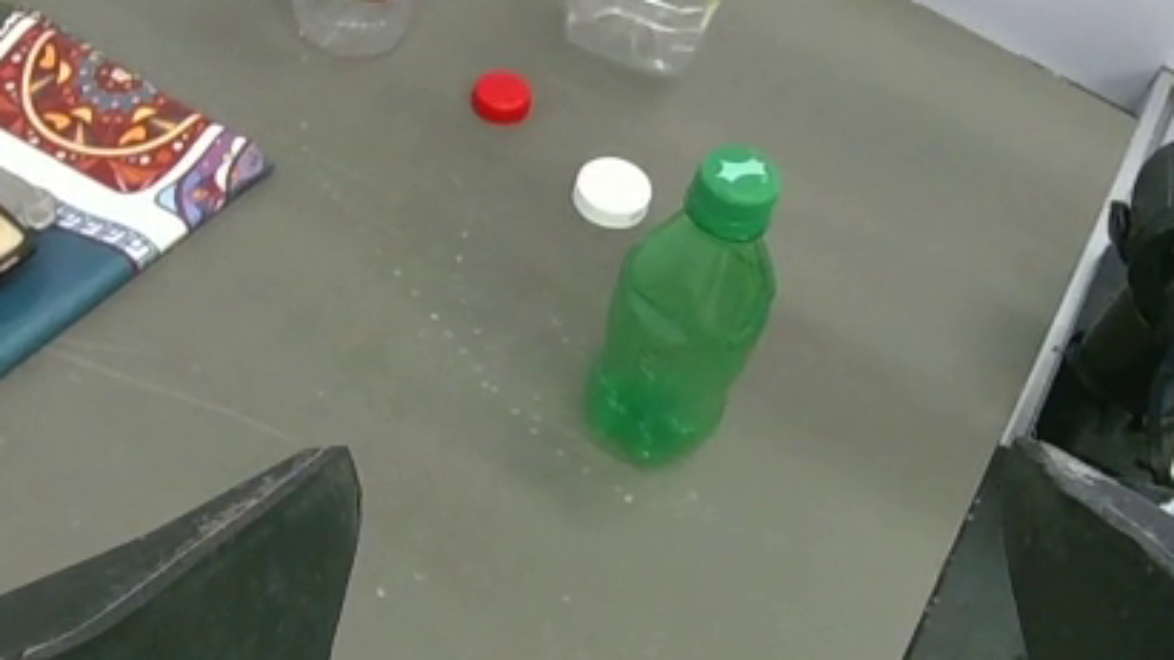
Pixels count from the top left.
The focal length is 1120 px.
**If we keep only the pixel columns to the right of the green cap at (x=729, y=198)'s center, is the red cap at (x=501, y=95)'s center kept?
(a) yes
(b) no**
b

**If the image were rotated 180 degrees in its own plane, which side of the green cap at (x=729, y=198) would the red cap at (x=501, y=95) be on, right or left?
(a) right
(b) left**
a

